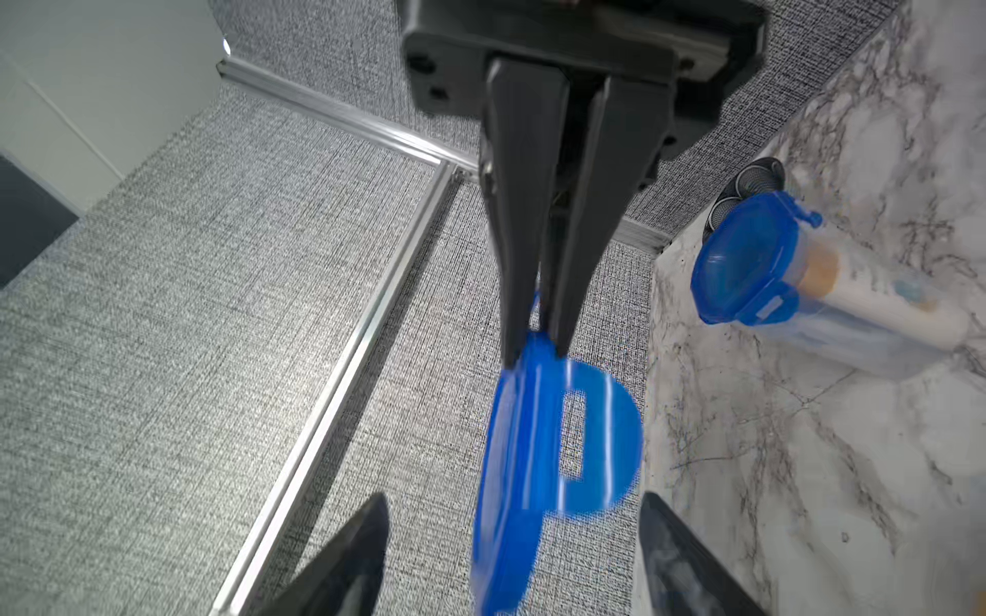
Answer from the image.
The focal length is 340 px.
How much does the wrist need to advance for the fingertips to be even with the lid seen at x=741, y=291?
Around 5.5 inches
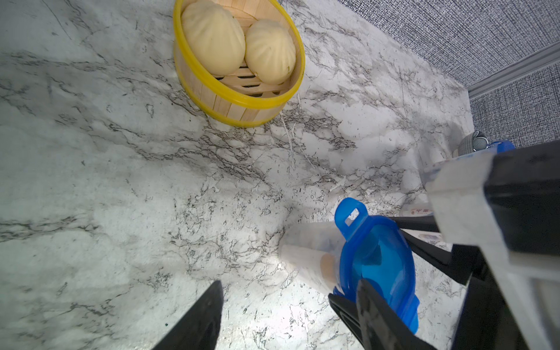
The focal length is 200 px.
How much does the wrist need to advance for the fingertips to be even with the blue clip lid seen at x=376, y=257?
Around 2.0 inches
